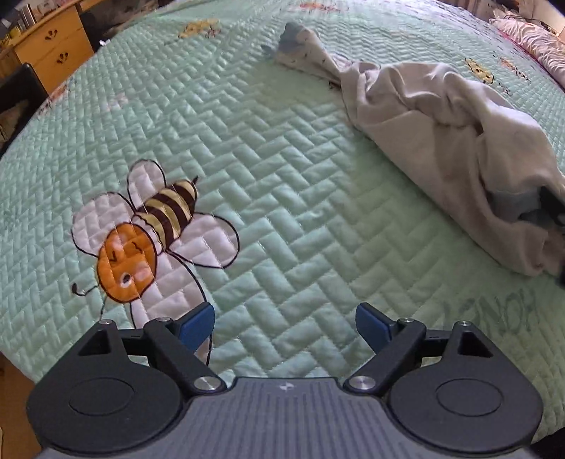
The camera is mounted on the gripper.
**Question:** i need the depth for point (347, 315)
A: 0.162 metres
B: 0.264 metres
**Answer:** A: 0.162 metres

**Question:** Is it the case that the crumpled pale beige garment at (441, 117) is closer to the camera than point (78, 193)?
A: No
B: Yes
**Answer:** B: Yes

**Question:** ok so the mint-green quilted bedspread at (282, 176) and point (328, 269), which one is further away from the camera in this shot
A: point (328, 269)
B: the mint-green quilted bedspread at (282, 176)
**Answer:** B: the mint-green quilted bedspread at (282, 176)

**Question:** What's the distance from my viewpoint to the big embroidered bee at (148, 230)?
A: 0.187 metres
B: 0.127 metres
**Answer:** A: 0.187 metres

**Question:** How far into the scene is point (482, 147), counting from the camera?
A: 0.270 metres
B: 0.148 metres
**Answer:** B: 0.148 metres

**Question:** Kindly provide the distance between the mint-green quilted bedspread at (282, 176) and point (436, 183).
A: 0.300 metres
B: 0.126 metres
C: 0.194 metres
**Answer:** B: 0.126 metres

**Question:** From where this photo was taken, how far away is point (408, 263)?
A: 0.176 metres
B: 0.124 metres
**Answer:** A: 0.176 metres

